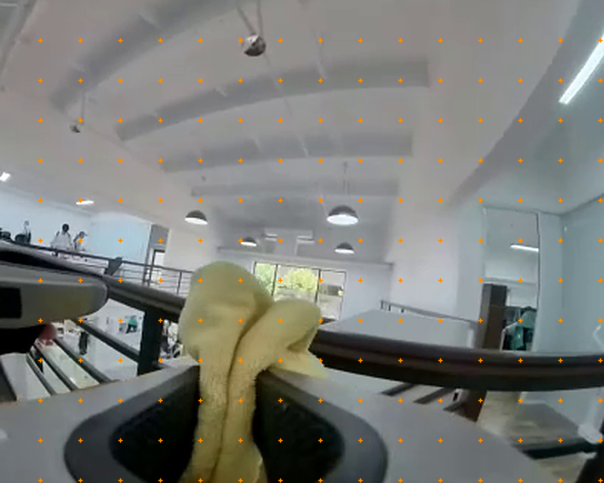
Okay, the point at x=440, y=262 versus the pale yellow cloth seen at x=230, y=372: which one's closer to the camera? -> the pale yellow cloth seen at x=230, y=372
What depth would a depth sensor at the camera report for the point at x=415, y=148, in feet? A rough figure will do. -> about 12ft
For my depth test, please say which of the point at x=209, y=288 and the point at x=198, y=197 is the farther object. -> the point at x=198, y=197
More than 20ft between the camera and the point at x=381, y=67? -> no
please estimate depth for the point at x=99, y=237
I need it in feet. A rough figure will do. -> about 14ft
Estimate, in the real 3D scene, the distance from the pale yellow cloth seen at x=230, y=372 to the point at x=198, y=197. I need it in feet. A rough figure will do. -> about 21ft
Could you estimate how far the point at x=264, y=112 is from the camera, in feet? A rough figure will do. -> about 11ft
